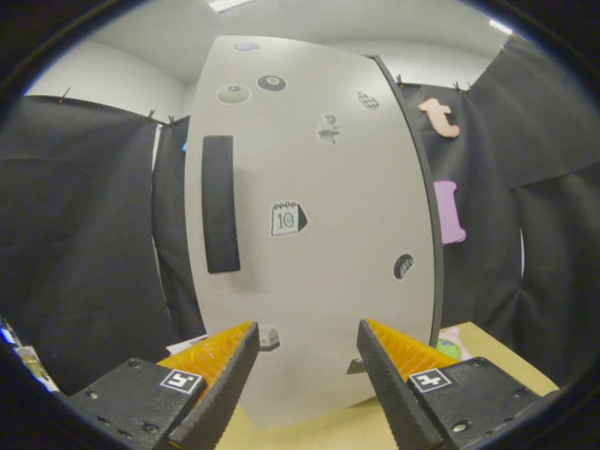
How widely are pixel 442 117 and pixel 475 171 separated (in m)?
0.325

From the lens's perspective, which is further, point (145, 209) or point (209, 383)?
point (145, 209)

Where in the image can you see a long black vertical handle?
(220,204)

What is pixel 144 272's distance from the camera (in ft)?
2.748

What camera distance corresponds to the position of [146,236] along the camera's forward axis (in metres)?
0.903

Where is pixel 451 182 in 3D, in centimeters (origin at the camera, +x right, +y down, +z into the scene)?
(61.5, -21.0, 73.7)

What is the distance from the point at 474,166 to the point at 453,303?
68.7 centimetres

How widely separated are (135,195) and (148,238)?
25.1 centimetres

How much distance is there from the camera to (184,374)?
60mm

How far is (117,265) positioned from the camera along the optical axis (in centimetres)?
69.3

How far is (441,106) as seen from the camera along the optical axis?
0.751 meters

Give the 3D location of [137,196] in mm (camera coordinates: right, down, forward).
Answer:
(-800, -173, 876)

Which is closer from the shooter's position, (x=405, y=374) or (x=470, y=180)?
(x=405, y=374)

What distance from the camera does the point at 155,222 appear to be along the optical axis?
98.8cm

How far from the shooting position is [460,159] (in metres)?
0.723

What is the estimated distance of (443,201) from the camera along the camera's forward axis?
73.7cm

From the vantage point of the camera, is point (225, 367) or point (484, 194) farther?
point (484, 194)

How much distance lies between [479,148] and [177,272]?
1.579 meters
